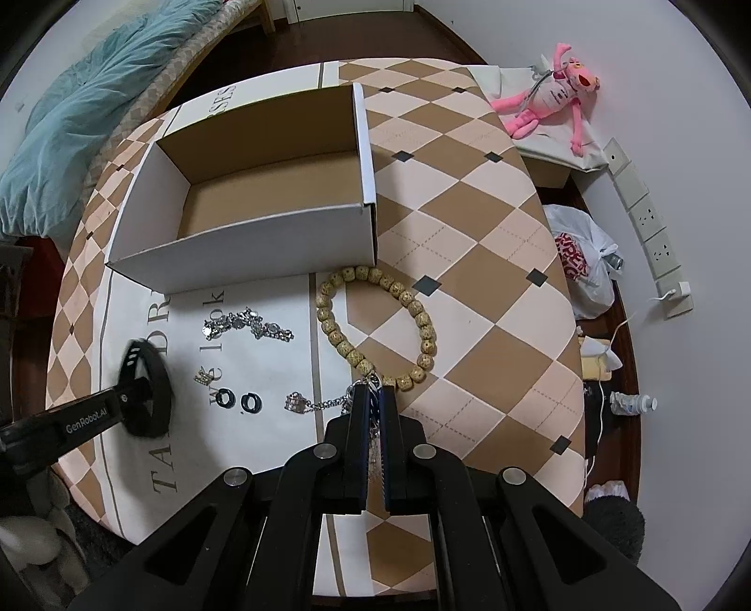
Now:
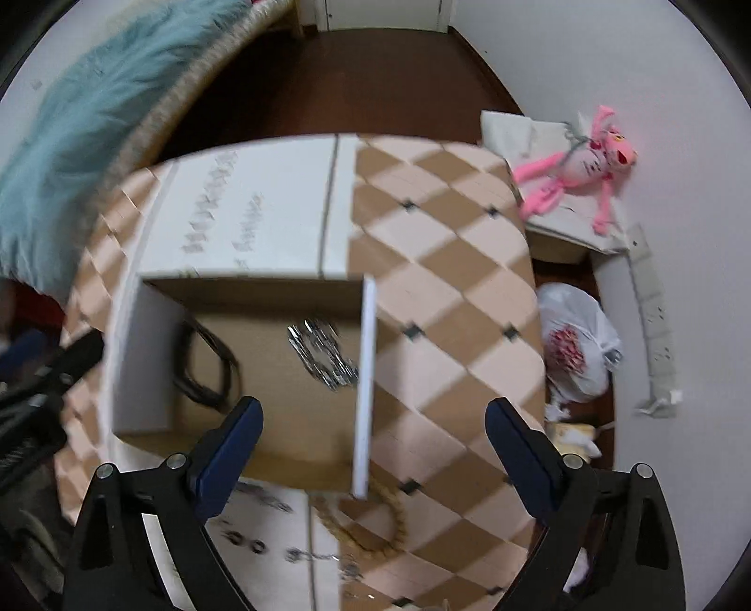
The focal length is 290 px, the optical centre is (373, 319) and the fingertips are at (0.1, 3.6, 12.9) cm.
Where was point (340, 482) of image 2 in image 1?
[346, 232]
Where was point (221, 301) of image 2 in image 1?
[224, 172]
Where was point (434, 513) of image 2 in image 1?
[462, 318]
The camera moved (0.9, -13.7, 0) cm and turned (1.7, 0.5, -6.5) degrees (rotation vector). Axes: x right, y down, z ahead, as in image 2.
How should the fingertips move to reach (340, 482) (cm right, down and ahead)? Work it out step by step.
In image 1: (346, 232)
Lens distortion: too large to triangulate
Estimated depth ≈ 14.7 cm
Right of the camera ≈ -1.9 cm
Down from the camera ≈ 9.4 cm
Offset = (right, down, depth) - fingertips = (-1.9, 9.4, 14.7) - (0.1, 3.6, 12.9) = (-2.0, 5.8, 1.8) cm
Between the fingers? no
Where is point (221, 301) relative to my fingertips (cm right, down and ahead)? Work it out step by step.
In image 1: (224, 172)
Lens distortion: too large to triangulate
Estimated depth ≈ 20.3 cm
Right of the camera ≈ -11.8 cm
Down from the camera ≈ -1.4 cm
Offset = (right, down, depth) - fingertips = (-11.8, -1.4, 20.3) - (0.1, 3.6, 12.9) = (-11.9, -5.0, 7.4) cm
Between the fingers? no
